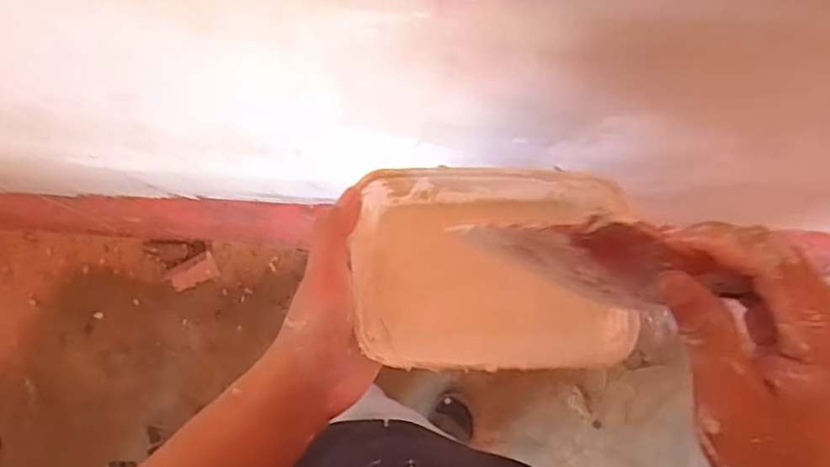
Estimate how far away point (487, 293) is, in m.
0.35
